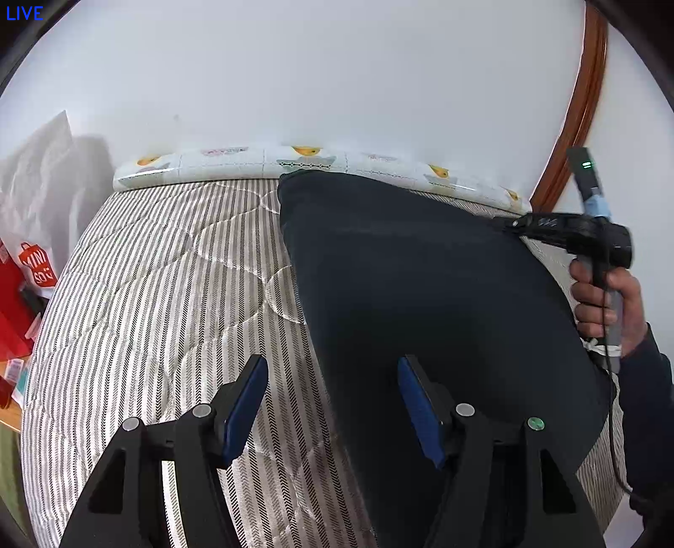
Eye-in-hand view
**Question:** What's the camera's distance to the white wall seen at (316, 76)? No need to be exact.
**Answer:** 11 in

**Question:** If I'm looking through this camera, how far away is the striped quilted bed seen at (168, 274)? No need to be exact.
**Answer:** 8 in

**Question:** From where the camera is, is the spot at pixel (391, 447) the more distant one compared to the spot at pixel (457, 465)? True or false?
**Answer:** True

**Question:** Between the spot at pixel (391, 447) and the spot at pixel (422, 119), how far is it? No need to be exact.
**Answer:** 18 in

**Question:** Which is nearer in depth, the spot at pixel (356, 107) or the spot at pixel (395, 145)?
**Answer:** The spot at pixel (356, 107)

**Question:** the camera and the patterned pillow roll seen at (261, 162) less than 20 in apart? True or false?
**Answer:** True

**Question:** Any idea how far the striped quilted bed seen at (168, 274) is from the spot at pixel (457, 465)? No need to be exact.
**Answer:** 10 in

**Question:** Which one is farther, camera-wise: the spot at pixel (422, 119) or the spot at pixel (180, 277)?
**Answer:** The spot at pixel (422, 119)

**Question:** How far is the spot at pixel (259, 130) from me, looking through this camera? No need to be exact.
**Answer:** 13 in

